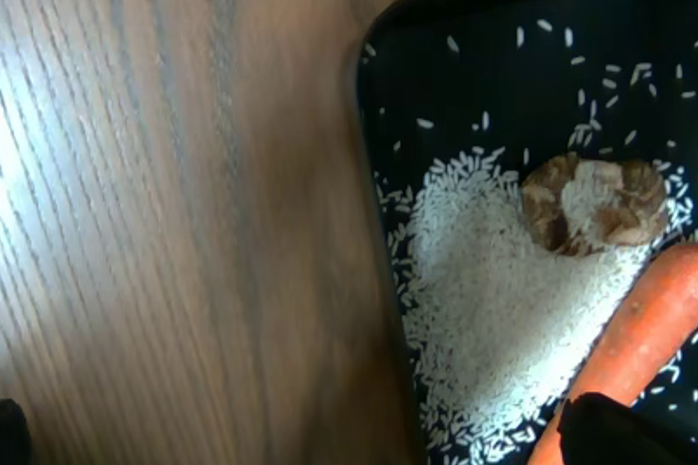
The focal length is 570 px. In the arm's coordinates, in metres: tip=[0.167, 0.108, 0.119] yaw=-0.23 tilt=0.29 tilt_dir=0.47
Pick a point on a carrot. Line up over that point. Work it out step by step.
Carrot: pixel (677, 291)
Where the gripper would land: (218, 223)
Offset right in the image ≈ 0.191 m
Offset up in the image ≈ -0.031 m
Image right, in the arm's axes = (cos(yaw), sin(yaw)) = (cos(-0.23), sin(-0.23)) = (0.974, -0.228)
Image up, in the arm's axes = (-sin(yaw), cos(yaw)) = (0.228, 0.974)
Move = offset right · image right + offset up · image up = 0.191 · (0.974, -0.228) + (-0.031) · (0.228, 0.974) = (0.179, -0.074) m
New position = tip + move = (0.167, 0.108) + (0.179, -0.074) = (0.346, 0.034) m
Distance to move = √(0.179² + (-0.074)²) = 0.194 m
Already lined up (within 0.02 m)? 0.194 ≥ 0.02, so no
